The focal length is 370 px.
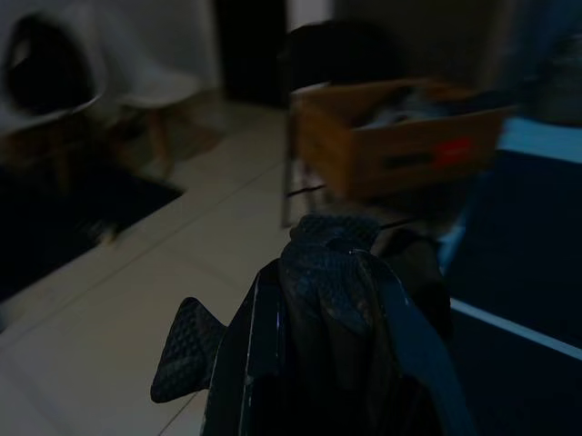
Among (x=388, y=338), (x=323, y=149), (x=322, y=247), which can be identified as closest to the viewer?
(x=388, y=338)

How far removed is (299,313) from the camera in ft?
0.231

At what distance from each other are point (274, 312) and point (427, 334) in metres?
0.029

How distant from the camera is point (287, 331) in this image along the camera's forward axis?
2.78 inches

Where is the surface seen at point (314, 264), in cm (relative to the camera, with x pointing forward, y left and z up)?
(8.0, -0.5, -1.1)

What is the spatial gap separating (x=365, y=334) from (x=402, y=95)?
1.013 meters

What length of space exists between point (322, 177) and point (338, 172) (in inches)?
2.84

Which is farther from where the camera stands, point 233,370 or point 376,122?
point 376,122

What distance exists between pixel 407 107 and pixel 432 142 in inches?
5.52

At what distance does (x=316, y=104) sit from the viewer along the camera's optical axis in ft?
3.204

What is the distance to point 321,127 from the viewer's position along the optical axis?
85.3cm

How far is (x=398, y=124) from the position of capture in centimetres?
80.1

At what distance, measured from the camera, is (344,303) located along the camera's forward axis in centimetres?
7.0

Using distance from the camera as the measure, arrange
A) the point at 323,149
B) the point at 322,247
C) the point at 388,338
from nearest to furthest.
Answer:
the point at 388,338, the point at 322,247, the point at 323,149

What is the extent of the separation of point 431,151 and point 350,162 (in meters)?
0.204

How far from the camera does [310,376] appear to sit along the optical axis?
0.070m

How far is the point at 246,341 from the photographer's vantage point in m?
0.067

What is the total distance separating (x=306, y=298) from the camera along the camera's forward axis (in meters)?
0.071

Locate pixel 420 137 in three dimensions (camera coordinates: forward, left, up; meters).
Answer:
(0.829, -0.290, 0.174)

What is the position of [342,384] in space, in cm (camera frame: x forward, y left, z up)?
(7.0, -1.0, -3.2)

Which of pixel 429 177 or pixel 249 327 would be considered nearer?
pixel 249 327

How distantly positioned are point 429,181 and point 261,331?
35.98 inches

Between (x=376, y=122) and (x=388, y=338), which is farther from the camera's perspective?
(x=376, y=122)
